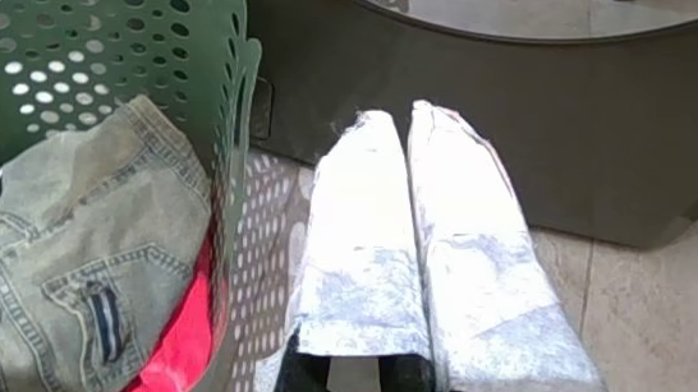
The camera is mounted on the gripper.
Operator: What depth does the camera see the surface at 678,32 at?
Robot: Roughly 23.5 inches.
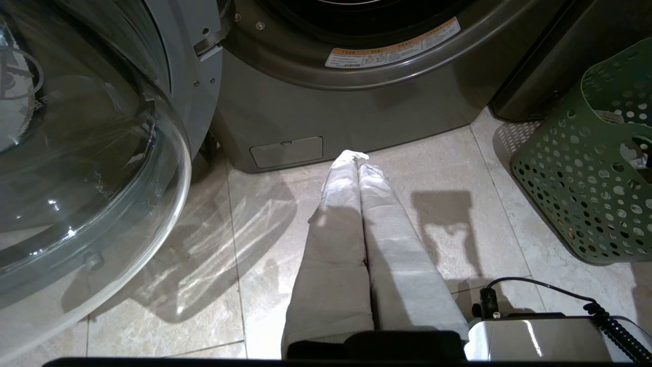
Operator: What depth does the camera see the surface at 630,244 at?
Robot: Roughly 23.8 inches.
